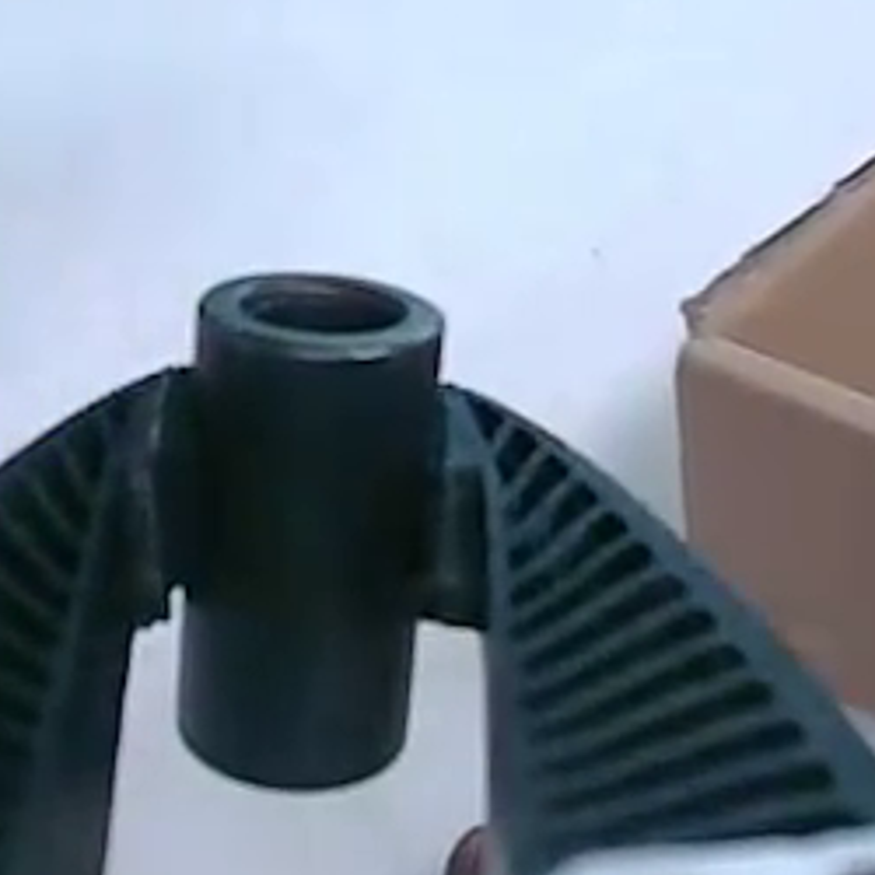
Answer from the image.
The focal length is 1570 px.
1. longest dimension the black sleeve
about 0.038m
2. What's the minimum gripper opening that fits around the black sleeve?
about 0.020m
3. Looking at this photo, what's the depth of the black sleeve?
about 0.113m
